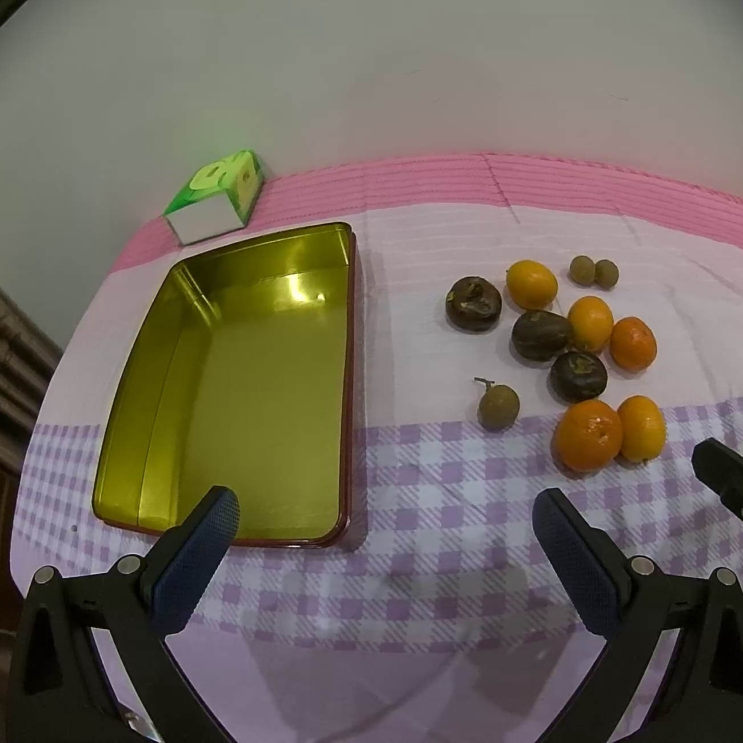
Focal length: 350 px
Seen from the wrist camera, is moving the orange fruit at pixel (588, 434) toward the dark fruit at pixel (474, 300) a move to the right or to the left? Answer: left
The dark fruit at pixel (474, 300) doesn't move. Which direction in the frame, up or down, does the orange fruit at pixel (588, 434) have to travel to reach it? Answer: up
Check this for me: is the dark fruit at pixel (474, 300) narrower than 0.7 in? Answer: no
